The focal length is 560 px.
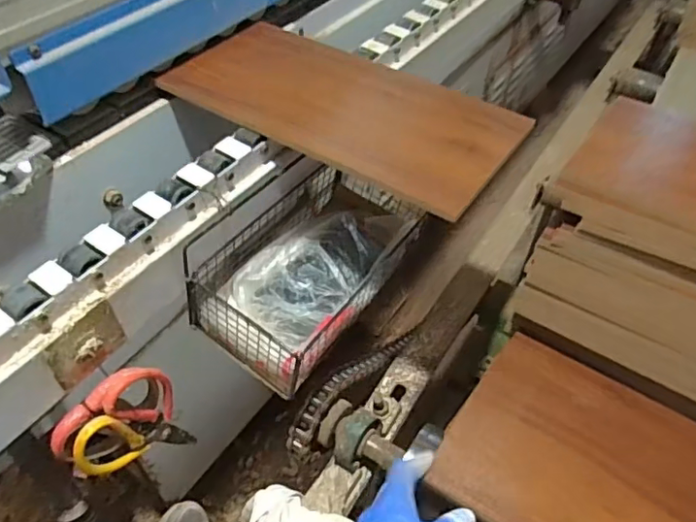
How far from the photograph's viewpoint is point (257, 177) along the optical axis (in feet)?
1.819

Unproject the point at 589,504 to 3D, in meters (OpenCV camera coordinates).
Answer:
(0.213, 0.214, 0.495)

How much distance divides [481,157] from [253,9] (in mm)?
351

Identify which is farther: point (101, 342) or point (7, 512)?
point (7, 512)

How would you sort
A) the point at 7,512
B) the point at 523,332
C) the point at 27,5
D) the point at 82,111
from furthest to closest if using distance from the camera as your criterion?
the point at 7,512 > the point at 523,332 > the point at 82,111 > the point at 27,5

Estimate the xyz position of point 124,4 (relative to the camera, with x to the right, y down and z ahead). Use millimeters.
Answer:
(-213, -245, 533)

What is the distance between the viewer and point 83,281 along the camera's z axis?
1.413 ft

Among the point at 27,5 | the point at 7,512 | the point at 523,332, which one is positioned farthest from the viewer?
the point at 7,512

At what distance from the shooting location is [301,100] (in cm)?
56.8

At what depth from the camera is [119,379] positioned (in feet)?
1.604

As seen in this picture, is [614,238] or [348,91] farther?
[348,91]

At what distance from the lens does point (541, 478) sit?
19.88 inches

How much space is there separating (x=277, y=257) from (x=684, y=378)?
0.438 metres

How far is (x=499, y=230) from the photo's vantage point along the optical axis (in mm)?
892

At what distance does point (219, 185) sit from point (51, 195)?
0.167 metres

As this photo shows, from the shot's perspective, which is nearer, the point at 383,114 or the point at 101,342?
the point at 101,342

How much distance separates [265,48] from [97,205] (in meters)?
0.252

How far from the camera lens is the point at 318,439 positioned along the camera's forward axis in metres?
0.620

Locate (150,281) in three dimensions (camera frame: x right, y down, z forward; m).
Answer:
(-0.171, 0.018, 0.486)

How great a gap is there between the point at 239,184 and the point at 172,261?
3.92 inches

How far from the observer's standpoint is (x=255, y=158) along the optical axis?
55.1cm

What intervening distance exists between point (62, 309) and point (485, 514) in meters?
0.389

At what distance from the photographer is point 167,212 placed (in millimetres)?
477
